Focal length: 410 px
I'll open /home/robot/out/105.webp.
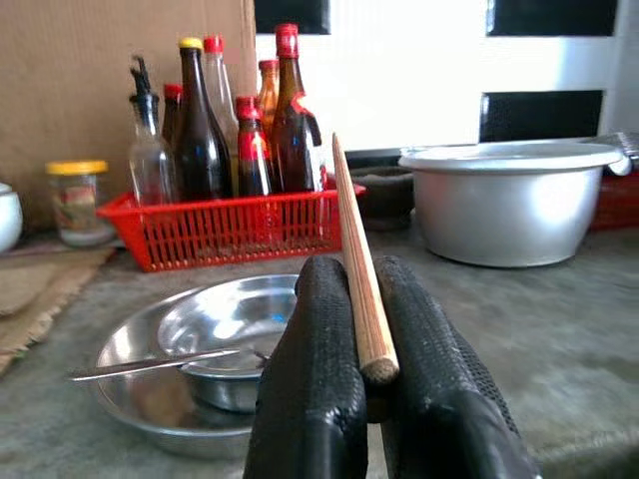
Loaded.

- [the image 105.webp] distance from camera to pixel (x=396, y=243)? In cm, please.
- 54.6 cm
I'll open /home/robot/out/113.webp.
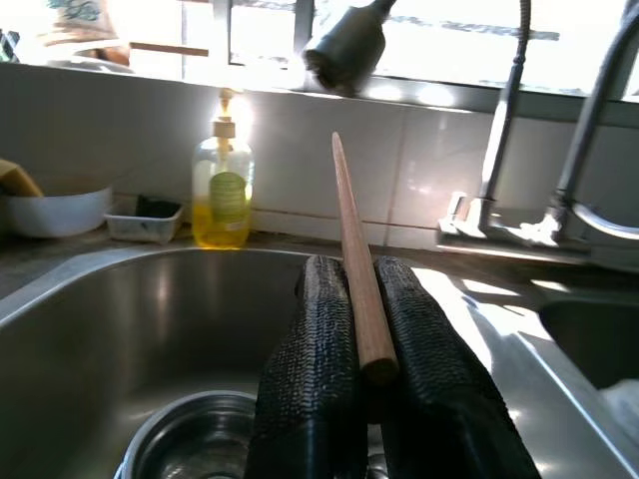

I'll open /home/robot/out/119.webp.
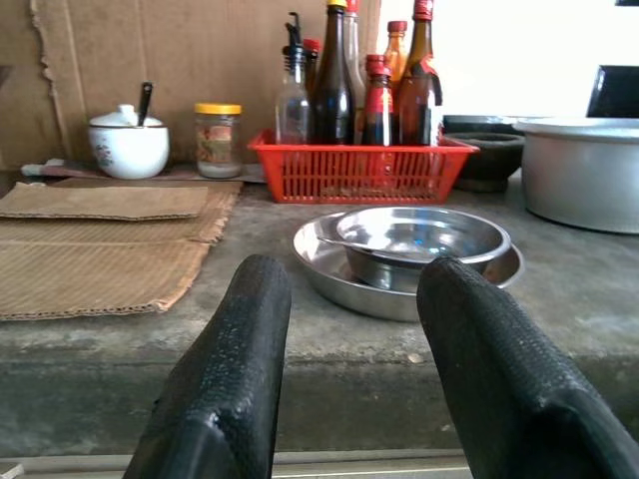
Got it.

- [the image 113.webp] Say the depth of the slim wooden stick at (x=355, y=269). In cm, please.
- 8.5 cm
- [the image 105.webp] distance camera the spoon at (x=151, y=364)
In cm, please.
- 21.4 cm
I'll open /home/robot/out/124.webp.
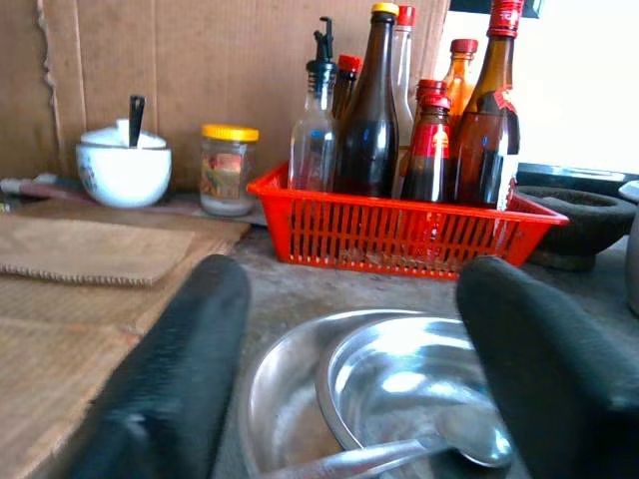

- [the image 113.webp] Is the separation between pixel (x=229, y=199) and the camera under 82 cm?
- Yes
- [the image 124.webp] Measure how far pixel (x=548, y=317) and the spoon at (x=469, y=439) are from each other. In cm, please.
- 14.7 cm
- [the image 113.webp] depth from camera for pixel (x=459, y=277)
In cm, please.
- 48.4 cm
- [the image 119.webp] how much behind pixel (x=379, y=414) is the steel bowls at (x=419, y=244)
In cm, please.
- 11.4 cm
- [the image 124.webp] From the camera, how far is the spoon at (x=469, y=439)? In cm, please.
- 19.0 cm
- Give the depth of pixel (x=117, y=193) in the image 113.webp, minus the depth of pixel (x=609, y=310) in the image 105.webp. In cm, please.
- 20.6 cm
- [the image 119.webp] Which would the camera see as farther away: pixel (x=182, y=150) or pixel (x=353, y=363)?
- Pixel (x=182, y=150)
